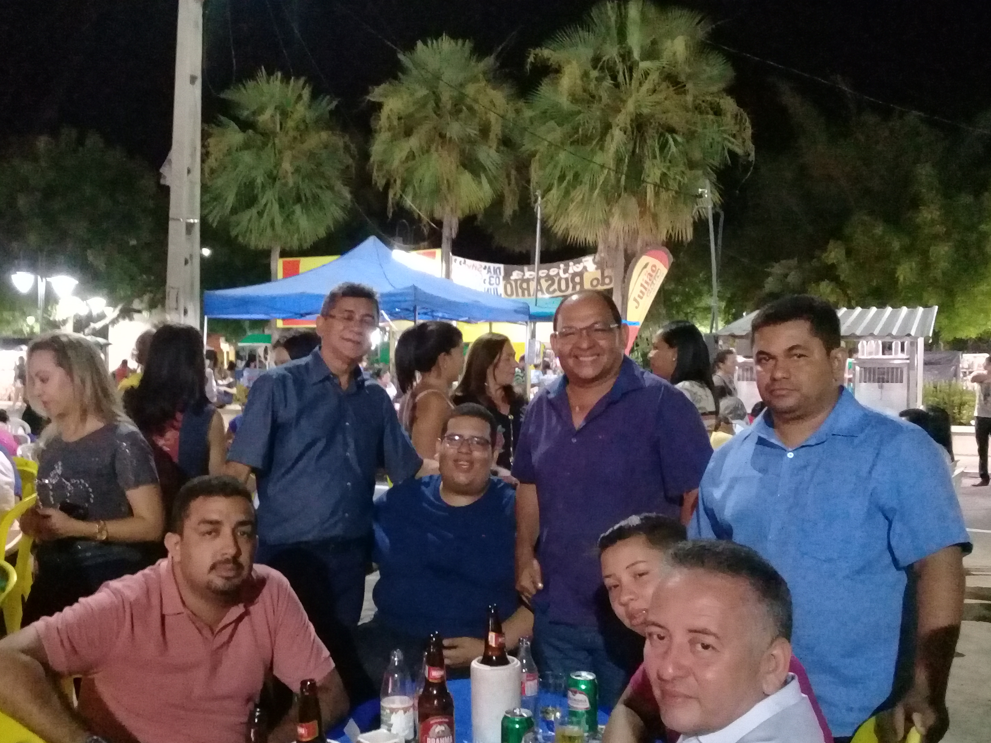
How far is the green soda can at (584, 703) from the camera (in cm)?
226.5
